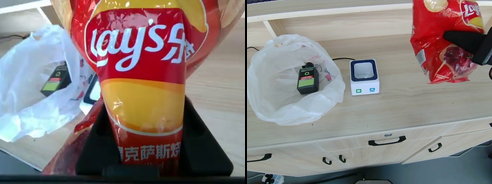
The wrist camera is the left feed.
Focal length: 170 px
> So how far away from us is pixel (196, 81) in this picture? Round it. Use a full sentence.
In this image, the depth of pixel (196, 81) is roughly 36 centimeters.
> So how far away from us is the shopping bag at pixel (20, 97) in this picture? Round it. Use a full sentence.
In this image, the depth of the shopping bag at pixel (20, 97) is roughly 50 centimeters.
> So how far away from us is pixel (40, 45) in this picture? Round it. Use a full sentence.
In this image, the depth of pixel (40, 45) is roughly 51 centimeters.
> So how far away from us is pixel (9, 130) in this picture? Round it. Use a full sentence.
In this image, the depth of pixel (9, 130) is roughly 31 centimeters.
